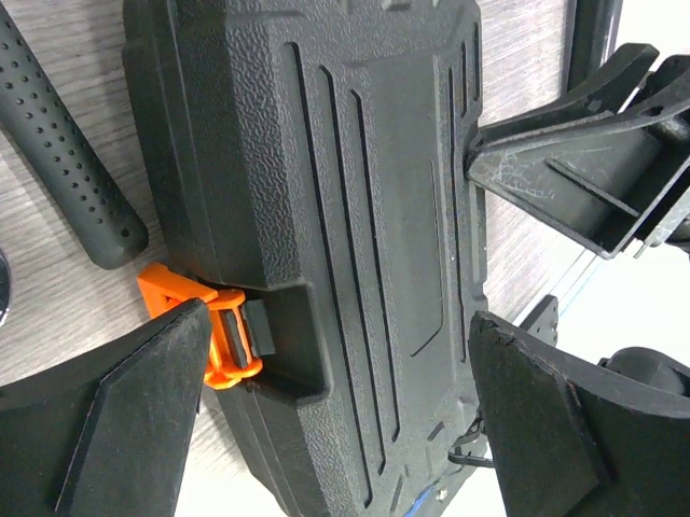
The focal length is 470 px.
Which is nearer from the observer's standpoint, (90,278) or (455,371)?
(90,278)

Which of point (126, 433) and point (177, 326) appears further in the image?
point (177, 326)

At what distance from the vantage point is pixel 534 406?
0.10 metres

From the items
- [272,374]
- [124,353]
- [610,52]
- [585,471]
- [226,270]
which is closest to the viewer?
[585,471]

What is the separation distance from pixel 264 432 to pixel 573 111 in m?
0.22

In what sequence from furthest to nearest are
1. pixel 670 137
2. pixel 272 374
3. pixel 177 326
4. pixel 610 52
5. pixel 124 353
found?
pixel 610 52 > pixel 670 137 > pixel 272 374 > pixel 177 326 > pixel 124 353

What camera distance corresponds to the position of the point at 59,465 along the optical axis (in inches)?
2.77

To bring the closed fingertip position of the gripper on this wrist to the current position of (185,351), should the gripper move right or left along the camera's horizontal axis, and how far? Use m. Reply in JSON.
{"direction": "left", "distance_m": 0.041}

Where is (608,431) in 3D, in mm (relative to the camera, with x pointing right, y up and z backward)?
(40, -26, -70)

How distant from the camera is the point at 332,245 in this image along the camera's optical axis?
15.3 cm

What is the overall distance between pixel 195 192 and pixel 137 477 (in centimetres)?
8.1

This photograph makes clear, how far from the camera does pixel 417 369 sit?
20.3 cm

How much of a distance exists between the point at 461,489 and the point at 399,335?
0.32m

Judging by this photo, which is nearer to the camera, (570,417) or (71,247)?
(570,417)

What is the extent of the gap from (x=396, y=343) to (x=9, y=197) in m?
0.14

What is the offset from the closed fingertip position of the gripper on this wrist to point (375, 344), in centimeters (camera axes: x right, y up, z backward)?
(1.3, -1.4, -2.8)

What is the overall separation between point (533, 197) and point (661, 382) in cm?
24.5

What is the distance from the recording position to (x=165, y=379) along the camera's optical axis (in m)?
0.11

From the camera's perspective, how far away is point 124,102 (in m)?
0.17

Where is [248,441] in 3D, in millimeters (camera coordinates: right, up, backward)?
(-41, -78, -198)

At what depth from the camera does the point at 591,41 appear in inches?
15.62

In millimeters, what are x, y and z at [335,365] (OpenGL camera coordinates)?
(-3, -38, -163)

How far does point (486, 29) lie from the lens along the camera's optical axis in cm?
31.9

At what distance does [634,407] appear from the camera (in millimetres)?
67

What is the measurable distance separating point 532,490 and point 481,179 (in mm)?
140

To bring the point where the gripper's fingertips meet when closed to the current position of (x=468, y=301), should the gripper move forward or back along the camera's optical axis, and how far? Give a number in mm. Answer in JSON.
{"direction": "forward", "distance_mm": 81}

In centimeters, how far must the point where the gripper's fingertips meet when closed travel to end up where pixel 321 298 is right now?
1.0
